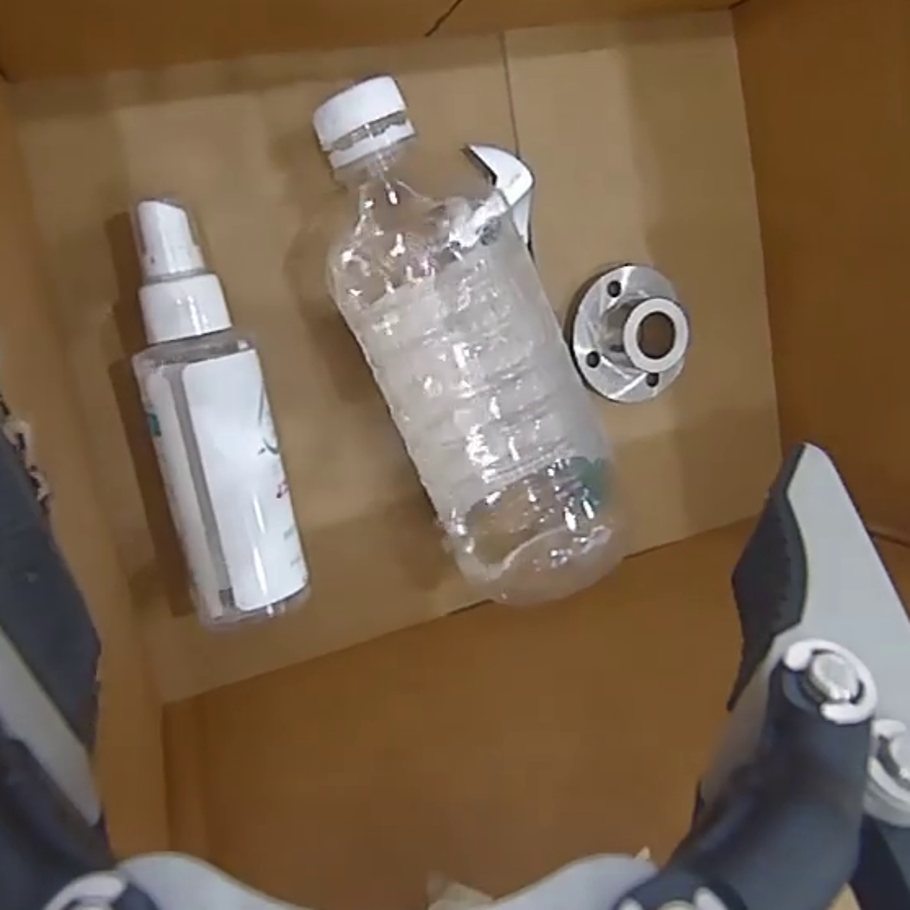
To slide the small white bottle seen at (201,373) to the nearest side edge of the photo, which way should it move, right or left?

left

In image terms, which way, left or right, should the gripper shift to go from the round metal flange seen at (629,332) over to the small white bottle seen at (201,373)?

left

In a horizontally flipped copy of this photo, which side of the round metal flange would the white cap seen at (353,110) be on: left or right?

right

